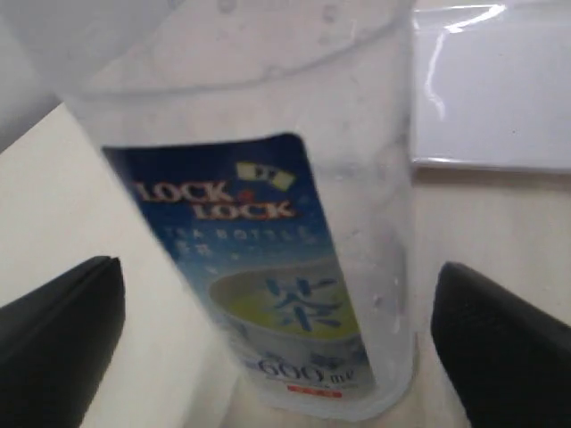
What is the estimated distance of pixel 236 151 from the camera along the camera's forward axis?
0.070 m

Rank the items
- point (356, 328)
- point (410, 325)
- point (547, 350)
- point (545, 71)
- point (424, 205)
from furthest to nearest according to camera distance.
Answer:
1. point (545, 71)
2. point (424, 205)
3. point (410, 325)
4. point (356, 328)
5. point (547, 350)

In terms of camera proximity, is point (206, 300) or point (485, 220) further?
point (485, 220)

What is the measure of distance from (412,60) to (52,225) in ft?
0.828

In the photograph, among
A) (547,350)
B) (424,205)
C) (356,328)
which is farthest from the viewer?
(424,205)

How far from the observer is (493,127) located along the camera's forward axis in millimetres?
228

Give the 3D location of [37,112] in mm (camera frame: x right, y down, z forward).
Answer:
(-223, -74, 403)

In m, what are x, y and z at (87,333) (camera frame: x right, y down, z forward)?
(-0.045, 0.032, 0.101)

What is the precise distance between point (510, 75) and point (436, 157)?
0.082 meters

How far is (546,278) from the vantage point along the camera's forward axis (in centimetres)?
16.3

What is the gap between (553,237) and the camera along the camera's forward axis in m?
0.175

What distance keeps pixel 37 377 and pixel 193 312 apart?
4.49 inches

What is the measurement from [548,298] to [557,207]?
0.150 ft

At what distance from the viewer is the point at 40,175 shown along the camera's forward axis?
31.5 cm

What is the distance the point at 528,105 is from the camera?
0.234m

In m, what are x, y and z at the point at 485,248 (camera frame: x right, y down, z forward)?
(0.082, 0.022, 0.179)

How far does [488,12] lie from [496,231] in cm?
20.7

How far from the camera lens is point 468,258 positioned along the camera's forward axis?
0.583 feet

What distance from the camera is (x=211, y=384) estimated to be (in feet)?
0.549

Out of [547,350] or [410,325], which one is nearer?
[547,350]

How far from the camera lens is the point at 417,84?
274mm

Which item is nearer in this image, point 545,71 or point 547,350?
point 547,350

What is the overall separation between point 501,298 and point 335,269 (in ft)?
0.126
